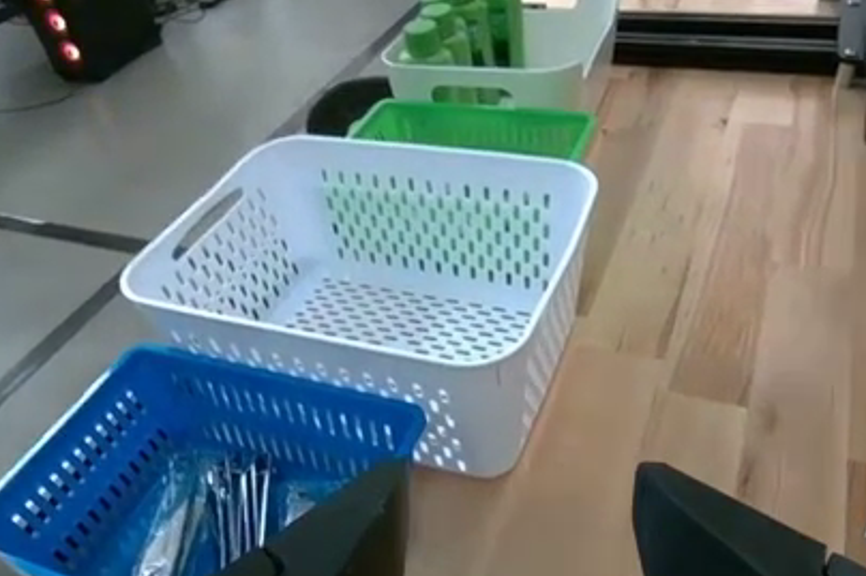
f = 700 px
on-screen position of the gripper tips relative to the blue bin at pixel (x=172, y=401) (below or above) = below
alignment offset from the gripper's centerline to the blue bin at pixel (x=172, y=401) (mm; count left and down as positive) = (+152, +67)
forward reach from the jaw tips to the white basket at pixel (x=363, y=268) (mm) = 330
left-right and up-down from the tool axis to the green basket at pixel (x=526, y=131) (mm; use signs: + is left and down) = (-29, -55)
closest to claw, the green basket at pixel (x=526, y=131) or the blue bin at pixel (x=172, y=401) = blue bin
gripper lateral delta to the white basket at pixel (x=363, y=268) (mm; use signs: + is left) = +74
